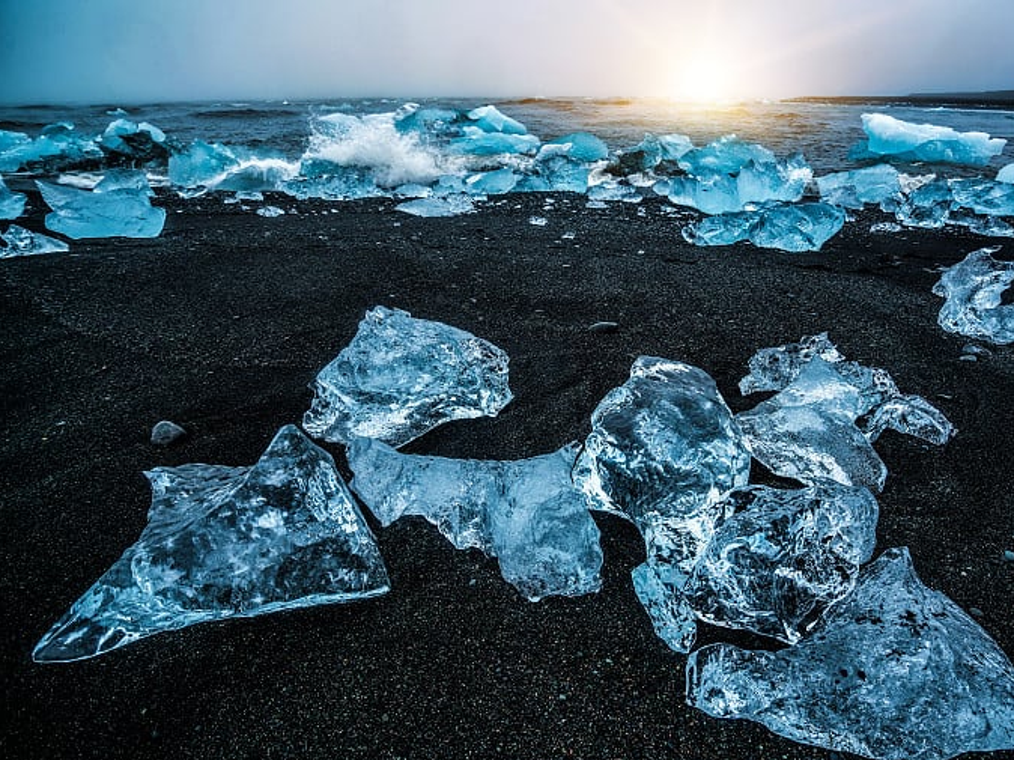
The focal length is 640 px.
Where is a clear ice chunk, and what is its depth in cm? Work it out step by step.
Location: (227, 553)
Opposite edges: (32, 655), (351, 501)
Apparent size = sqrt((351 - 32)^2 + (655 - 501)^2) = 354 px
Actual size: about 45.0 cm
Distance from the camera = focal length * actual size / apparent size = 640 * 45.0 / 354 = 81.4 cm
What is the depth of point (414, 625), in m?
0.798
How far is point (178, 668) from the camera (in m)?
0.741
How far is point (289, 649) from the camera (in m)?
0.766
